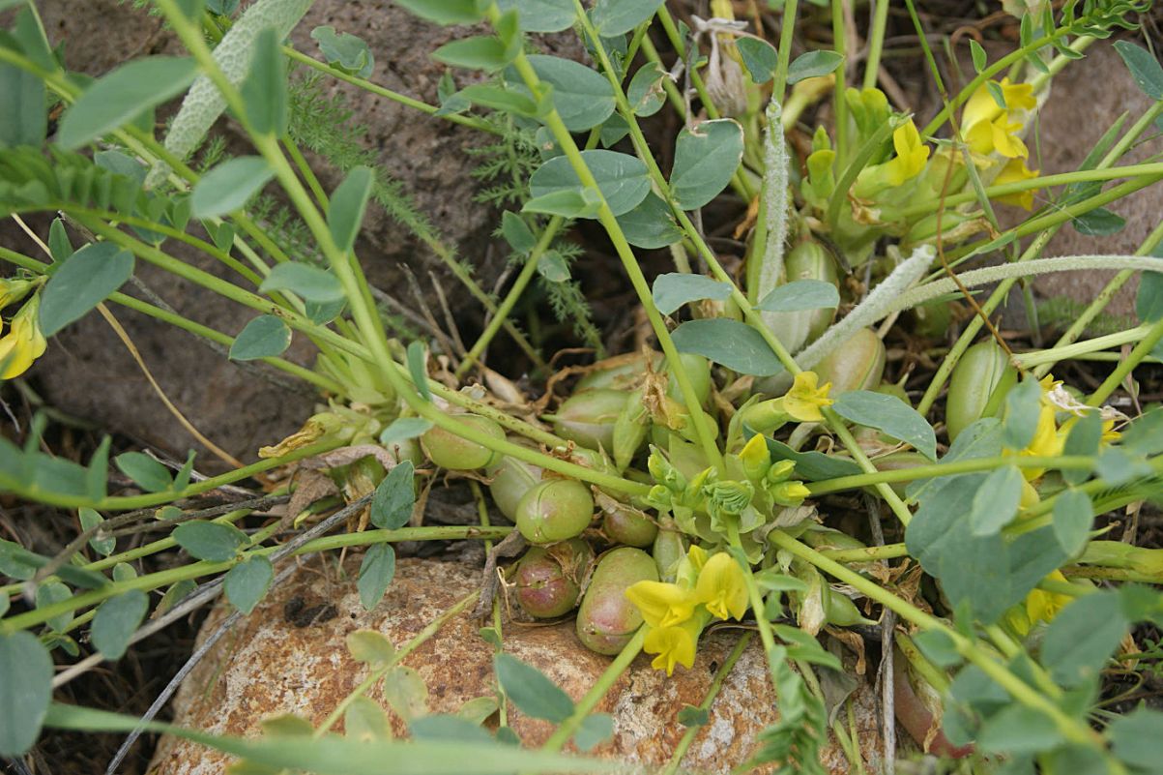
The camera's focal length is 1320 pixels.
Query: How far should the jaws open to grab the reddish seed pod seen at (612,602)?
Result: About 16 mm
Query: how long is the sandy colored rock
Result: About 176 mm
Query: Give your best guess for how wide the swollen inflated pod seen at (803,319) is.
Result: About 21 mm
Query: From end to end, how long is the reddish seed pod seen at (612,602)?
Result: About 28 mm
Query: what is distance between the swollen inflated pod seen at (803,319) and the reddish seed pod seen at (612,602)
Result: About 96 mm
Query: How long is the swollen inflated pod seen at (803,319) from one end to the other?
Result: About 32 mm
